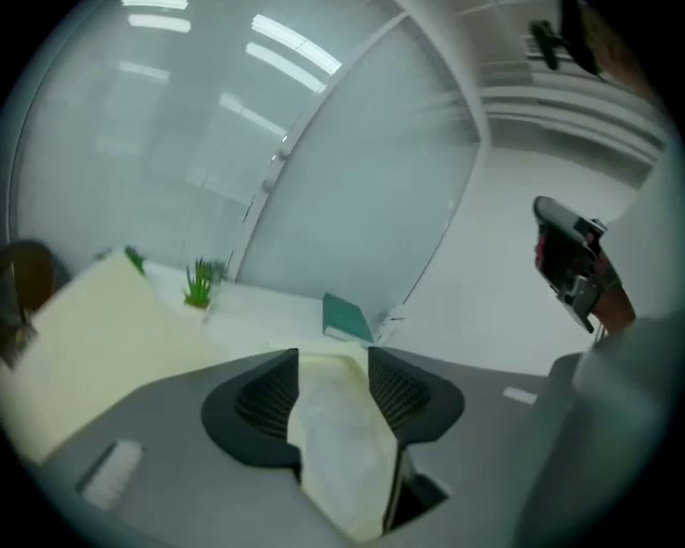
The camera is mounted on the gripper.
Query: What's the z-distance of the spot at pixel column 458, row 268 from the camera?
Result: Roughly 1.011 m.
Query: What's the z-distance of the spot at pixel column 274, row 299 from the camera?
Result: Roughly 0.491 m.
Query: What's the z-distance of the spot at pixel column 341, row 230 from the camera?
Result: Roughly 0.617 m.
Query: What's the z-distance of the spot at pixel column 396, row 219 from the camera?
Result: Roughly 0.745 m.
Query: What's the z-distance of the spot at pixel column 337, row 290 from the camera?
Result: Roughly 0.761 m.
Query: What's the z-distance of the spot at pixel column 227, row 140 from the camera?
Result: Roughly 0.288 m.
